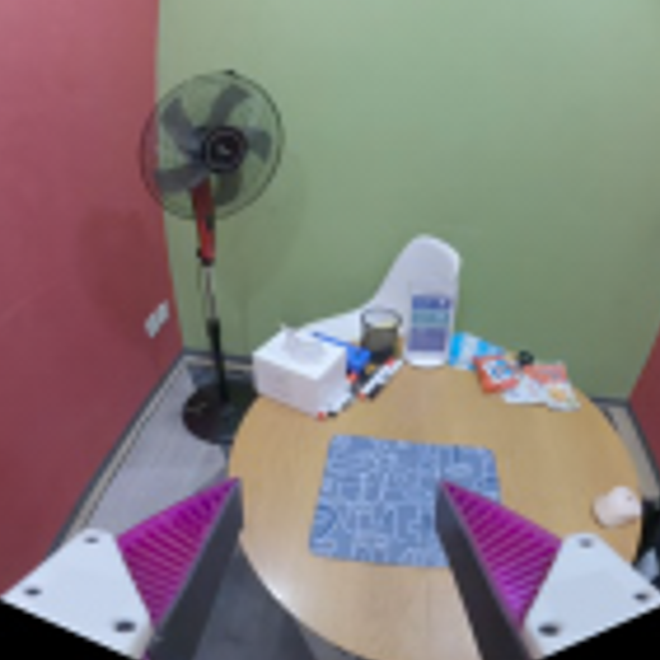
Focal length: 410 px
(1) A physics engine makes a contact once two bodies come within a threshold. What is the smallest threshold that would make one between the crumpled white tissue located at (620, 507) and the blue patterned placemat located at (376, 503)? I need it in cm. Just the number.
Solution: 18
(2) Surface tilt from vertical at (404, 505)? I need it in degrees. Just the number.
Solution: 90
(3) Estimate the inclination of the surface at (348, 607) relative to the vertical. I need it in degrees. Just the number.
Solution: 90
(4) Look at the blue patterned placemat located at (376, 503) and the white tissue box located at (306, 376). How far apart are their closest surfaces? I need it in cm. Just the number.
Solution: 7
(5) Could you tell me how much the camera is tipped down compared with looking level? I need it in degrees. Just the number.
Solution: 32
